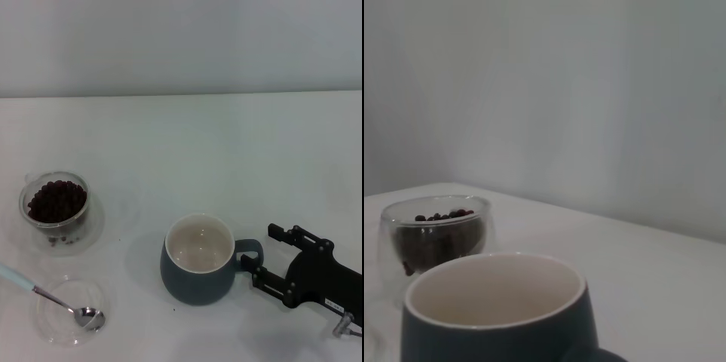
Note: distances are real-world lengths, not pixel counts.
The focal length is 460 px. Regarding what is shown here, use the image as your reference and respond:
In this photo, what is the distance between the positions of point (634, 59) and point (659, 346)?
0.330 metres

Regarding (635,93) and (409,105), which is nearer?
(635,93)

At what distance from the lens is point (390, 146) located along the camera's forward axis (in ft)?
3.003

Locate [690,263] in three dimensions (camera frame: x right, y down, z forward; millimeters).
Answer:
(148, 84, 463)

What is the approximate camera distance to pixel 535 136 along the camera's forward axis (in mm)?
661

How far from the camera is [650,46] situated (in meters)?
0.516

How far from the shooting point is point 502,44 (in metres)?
0.657

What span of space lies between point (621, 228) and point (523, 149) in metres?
0.204

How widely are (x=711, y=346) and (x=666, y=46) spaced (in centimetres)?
32.1

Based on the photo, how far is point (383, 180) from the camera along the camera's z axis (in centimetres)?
96.6

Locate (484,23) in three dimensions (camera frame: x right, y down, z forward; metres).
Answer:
(-0.087, -0.229, 0.668)

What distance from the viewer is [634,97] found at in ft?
1.784

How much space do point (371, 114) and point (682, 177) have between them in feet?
2.151

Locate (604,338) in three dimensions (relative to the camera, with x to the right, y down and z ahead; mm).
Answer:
(45, 119, 346)

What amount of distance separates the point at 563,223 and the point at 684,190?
0.513ft

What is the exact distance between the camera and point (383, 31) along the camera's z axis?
2.733 ft

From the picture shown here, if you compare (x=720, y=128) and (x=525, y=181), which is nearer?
(x=720, y=128)

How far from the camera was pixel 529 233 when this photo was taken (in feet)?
1.828

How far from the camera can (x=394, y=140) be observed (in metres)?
0.900

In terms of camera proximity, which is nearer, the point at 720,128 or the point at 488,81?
the point at 720,128

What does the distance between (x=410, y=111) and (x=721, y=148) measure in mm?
566
